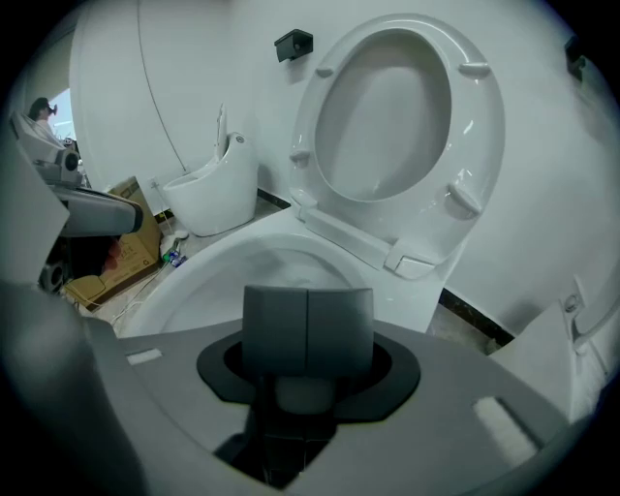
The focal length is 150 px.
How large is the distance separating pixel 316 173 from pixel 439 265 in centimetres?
28.0

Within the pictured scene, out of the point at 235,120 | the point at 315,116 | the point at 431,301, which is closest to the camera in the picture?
the point at 431,301

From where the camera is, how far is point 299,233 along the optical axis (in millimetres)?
303

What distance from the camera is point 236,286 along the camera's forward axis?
0.30 m

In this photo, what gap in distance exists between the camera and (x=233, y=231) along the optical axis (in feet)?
3.25

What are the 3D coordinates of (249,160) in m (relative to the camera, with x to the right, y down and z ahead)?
(-0.378, -0.514, 0.805)

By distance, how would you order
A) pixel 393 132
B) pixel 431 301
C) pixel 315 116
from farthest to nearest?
pixel 315 116 → pixel 393 132 → pixel 431 301

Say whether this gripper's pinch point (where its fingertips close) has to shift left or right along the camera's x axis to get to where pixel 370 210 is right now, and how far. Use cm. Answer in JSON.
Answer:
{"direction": "right", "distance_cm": 9.9}

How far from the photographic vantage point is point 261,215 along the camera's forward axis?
114.3 cm

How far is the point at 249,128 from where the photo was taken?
999 millimetres

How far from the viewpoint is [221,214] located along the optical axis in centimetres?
87.3

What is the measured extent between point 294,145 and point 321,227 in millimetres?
190

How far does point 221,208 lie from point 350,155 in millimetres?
878

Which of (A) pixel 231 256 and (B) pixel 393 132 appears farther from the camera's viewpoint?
(A) pixel 231 256

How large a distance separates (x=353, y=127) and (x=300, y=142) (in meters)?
0.11

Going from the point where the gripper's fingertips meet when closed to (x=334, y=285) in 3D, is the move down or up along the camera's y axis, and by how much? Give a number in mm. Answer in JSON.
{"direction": "down", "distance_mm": 49}

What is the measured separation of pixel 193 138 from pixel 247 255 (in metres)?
1.54

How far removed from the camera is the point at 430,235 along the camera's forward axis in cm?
17.1

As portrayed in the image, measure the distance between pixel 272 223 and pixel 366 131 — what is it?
0.906 ft

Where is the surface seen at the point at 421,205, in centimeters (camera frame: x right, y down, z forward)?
(14.8, -4.9, 16.3)

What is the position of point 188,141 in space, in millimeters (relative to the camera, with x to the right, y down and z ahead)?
(-1133, -940, 961)

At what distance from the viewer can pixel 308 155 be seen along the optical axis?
0.27 meters

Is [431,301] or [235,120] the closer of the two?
[431,301]

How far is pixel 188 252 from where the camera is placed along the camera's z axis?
31.87 inches

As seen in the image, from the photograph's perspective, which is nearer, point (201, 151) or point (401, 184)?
point (401, 184)

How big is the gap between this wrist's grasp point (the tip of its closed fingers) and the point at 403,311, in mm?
155

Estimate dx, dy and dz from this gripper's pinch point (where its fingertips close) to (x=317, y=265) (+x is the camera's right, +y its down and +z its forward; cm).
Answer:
(2.5, 0.5, 25.5)
